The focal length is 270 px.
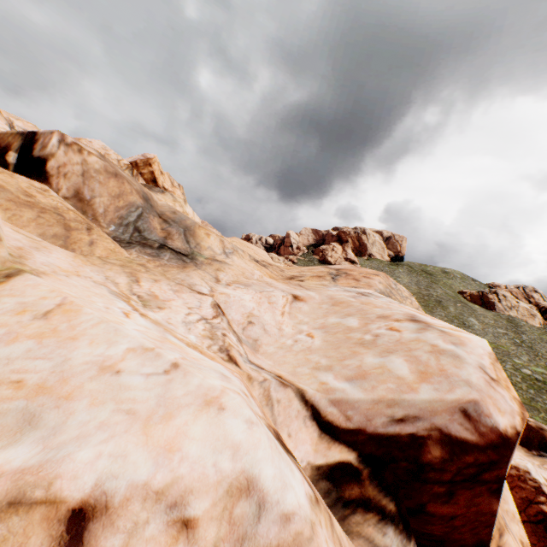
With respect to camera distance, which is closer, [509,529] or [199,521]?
[199,521]

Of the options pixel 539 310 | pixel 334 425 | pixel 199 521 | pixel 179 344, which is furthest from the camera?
pixel 539 310

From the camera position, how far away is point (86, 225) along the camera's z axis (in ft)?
29.5

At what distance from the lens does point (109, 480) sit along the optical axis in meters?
2.29

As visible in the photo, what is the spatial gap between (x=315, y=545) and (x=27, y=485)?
2.67m

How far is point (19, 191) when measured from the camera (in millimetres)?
8164

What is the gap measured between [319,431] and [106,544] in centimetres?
428

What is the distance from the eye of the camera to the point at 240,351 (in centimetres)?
662

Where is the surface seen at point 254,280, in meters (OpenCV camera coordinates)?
(-0.87, 0.33, 12.38)

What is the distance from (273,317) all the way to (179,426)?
6.62 meters

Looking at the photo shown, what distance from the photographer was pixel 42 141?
9562mm

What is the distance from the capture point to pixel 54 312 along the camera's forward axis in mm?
4051

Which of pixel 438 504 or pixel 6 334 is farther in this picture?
pixel 438 504

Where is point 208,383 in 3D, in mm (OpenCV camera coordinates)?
(-773, 1316, 3277)

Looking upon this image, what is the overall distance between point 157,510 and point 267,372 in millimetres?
4032

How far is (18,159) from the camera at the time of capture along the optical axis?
9367mm

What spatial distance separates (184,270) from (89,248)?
9.60 ft

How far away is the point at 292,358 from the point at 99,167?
10074mm

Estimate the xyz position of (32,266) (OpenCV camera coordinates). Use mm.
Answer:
(-4804, -145, 5441)

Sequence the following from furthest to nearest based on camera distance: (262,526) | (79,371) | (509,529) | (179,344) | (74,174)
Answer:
(74,174)
(509,529)
(179,344)
(79,371)
(262,526)

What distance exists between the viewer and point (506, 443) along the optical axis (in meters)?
5.11

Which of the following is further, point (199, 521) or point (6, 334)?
point (6, 334)

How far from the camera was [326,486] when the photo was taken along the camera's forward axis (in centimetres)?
499
